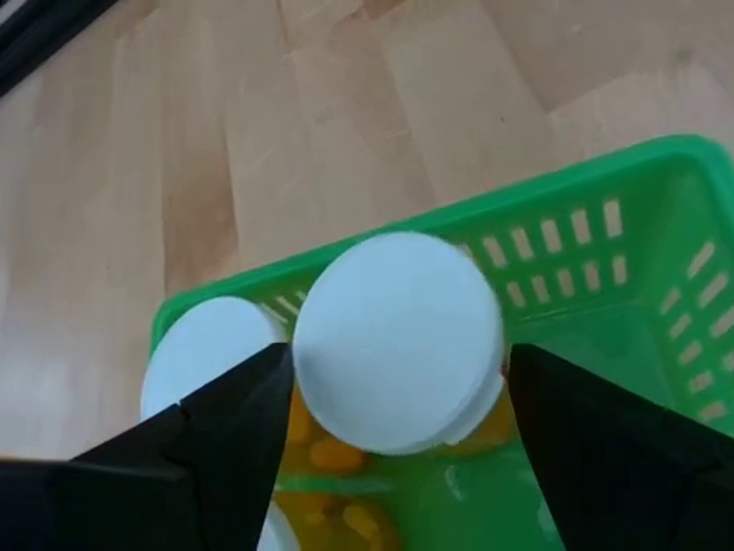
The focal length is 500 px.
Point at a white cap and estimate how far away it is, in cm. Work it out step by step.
Pixel: (399, 323)
Opposite edges: (397, 233), (397, 453)
Span in the image = 453 - 233 = 220 px
True span ≈ 4.6 cm
Distance = focal length · true span / span in the image = 500 · 4.6 / 220 = 10.5 cm
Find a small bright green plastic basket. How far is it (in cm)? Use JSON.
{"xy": [620, 250], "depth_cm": 12.7}
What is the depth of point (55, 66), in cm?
41.4
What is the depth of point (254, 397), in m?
0.080
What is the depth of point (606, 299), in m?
0.145
